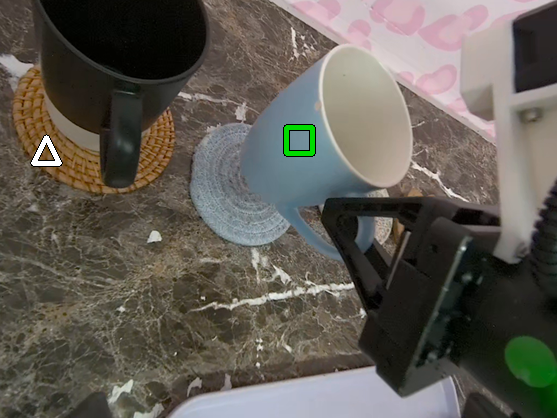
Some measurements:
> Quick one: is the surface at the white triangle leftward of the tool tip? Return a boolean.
True
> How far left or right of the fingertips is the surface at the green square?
0.5 in right
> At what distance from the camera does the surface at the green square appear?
8.1 in
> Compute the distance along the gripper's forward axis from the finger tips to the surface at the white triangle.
6.8 in
